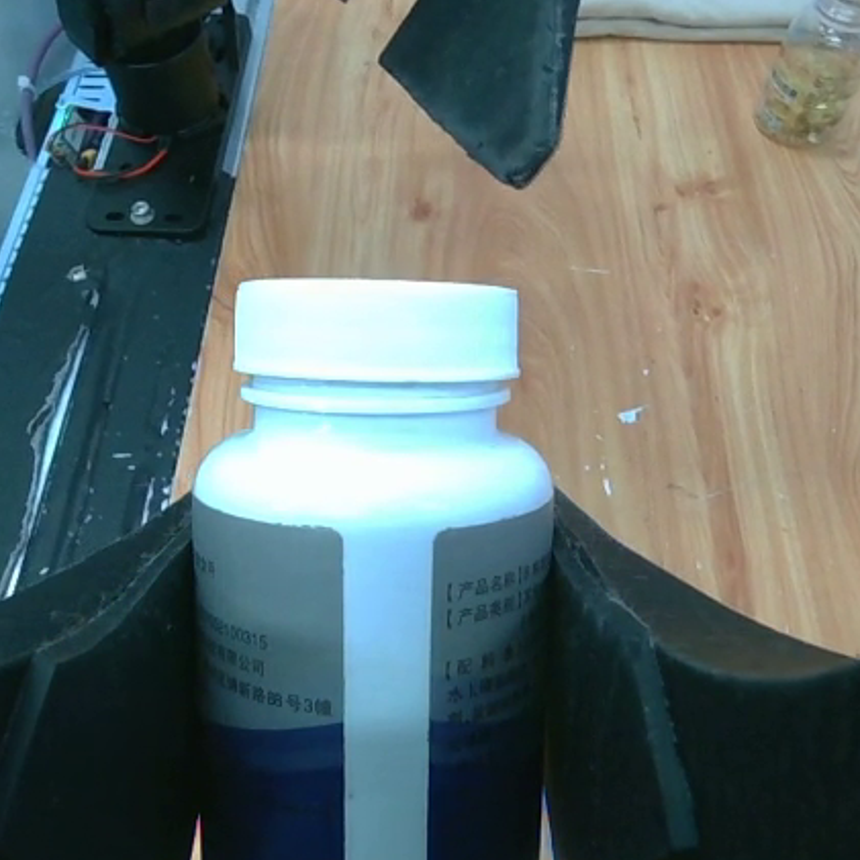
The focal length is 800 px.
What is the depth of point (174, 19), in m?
0.408
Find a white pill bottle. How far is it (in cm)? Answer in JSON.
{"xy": [370, 581], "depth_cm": 8.8}
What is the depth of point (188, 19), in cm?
41.8
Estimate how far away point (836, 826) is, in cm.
4.3
